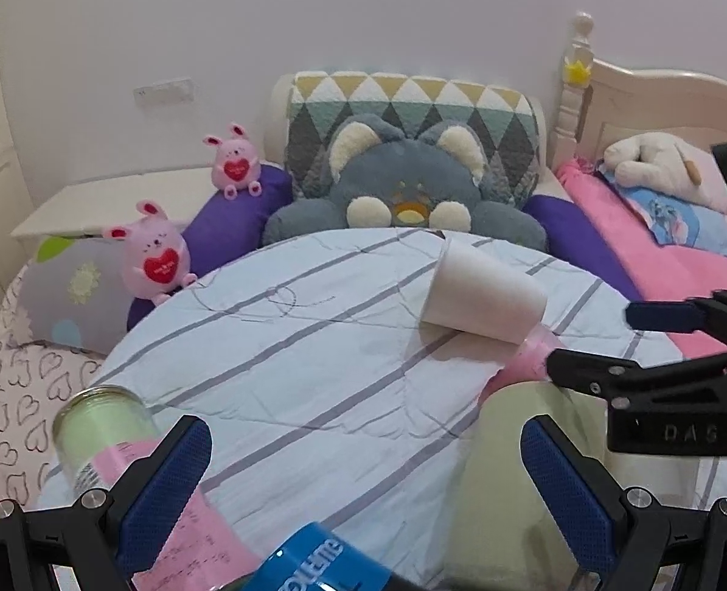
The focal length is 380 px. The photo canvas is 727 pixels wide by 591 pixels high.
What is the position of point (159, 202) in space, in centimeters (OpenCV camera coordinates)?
(-62.5, -29.1, 101.0)

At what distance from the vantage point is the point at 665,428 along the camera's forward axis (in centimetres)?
8.9

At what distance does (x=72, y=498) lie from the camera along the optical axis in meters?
0.159

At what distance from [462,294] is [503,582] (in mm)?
182

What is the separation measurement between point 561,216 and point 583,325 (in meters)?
0.569

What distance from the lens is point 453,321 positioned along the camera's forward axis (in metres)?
0.266

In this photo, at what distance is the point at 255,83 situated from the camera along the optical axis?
0.986 meters

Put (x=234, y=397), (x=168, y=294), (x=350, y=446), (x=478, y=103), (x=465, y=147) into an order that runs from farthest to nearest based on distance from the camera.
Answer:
(x=478, y=103) → (x=465, y=147) → (x=168, y=294) → (x=234, y=397) → (x=350, y=446)

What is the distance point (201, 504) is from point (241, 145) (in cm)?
75.5

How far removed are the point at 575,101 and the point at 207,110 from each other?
3.765 feet

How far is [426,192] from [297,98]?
1.404ft

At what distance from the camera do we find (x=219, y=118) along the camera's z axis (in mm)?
1067

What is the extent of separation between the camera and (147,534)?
0.064 m

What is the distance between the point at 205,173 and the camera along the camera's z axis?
3.791ft

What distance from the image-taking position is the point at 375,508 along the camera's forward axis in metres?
0.183

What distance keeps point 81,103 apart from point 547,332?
1612 millimetres

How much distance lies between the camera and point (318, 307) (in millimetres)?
306

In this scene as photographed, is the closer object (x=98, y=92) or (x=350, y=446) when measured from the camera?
(x=350, y=446)

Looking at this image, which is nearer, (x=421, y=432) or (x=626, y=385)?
(x=626, y=385)

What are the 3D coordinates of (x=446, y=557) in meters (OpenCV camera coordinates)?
(0.038, 0.117, 0.136)

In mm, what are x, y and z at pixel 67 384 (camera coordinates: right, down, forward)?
(-729, 211, 691)

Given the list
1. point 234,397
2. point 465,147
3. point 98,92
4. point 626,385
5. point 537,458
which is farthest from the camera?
point 98,92

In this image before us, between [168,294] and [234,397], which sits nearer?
[234,397]
